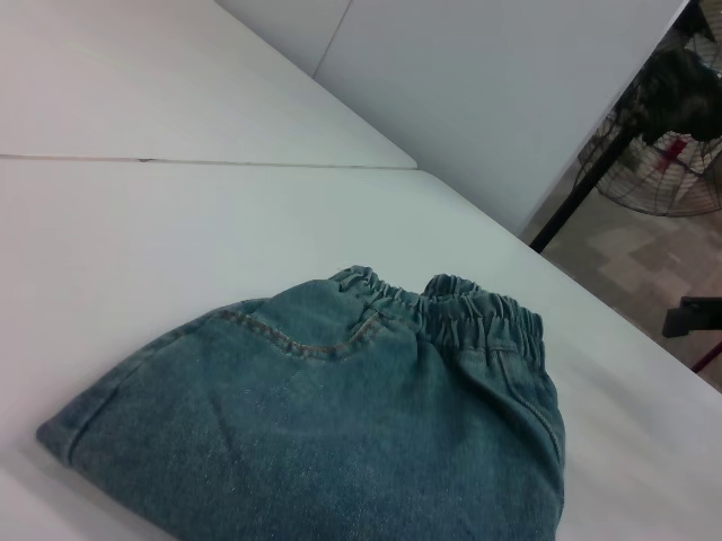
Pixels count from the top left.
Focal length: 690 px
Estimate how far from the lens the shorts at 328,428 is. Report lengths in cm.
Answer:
30.6 centimeters.
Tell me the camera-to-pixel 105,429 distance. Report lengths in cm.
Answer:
26.9 centimeters.
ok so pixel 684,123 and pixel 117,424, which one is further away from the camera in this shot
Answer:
Pixel 684,123.
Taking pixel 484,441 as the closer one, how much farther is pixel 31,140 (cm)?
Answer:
11.6 centimeters.
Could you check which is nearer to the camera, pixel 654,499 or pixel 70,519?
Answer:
Pixel 70,519.
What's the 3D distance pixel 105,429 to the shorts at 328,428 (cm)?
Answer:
9.3 centimeters.
